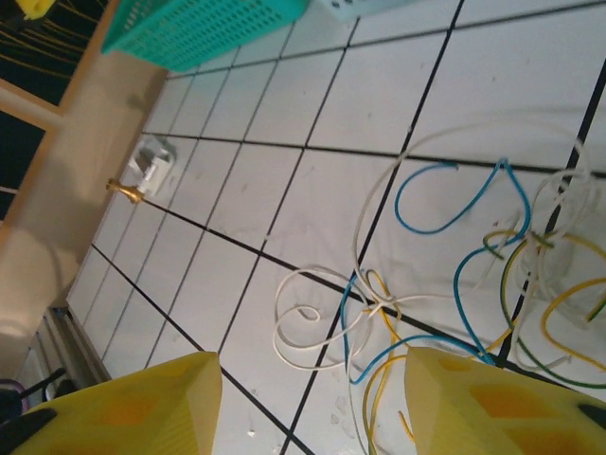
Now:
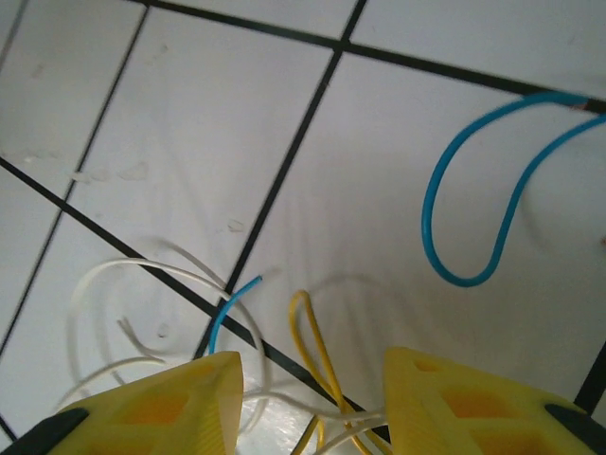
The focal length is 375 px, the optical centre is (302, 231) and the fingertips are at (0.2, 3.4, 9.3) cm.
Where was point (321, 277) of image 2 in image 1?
[389, 266]
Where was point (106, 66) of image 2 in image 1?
[281, 181]
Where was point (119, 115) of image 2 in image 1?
[289, 205]
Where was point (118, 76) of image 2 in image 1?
[288, 185]
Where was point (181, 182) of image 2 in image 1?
[323, 233]
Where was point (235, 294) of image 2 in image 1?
[352, 280]
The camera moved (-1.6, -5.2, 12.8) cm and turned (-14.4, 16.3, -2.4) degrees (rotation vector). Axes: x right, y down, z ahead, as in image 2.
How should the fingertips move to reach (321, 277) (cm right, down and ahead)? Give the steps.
In image 1: (389, 266)
Lens distortion: small
With the camera's turn undone = (389, 266) rotated by (14.4, -16.3, 2.4) degrees = (281, 172)
Disparity in y = 172 - 277 = -105 px
Pixels from centre = 172 - 231 = -59 px
Depth = (focal length · move down - pixels from centre · move ahead) / disparity = (375 · (-5.2) - (-59) · 12.8) / (-105) = (-1950 - (-755.2)) / (-105) = -1194.8 / (-105) = 11.4 cm
Right of the camera = (x - centre x) · depth / focal length = (321 - 302) · 11.4 / 375 = 0.6 cm
Down from the camera = (y - centre y) · depth / focal length = (277 - 231) · 11.4 / 375 = 1.4 cm
From the fingertips = (right, down, depth) - fingertips = (0.6, 1.4, 11.4) - (0.2, 3.4, 9.3) = (0.4, -2.0, 2.1) cm
Between the fingers? no
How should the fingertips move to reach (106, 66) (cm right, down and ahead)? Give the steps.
In image 1: (281, 181)
Lens distortion: small
With the camera's turn undone = (281, 181) rotated by (14.4, -16.3, 2.4) degrees = (168, 69)
Disparity in x = 168 - 106 = 62 px
Pixels from centre = 168 - 302 = -134 px
Depth = (focal length · move right - pixels from centre · move ahead) / disparity = (375 · (-1.6) - (-134) · 12.8) / 62 = (-600 - (-1715.2)) / 62 = 1115.2 / 62 = 18.0 cm
Right of the camera = (x - centre x) · depth / focal length = (106 - 302) · 18.0 / 375 = -9.4 cm
Down from the camera = (y - centre y) · depth / focal length = (66 - 231) · 18.0 / 375 = -7.9 cm
From the fingertips = (right, down, depth) - fingertips = (-9.4, -7.9, 18.0) - (0.2, 3.4, 9.3) = (-9.6, -11.3, 8.7) cm
Between the fingers? no
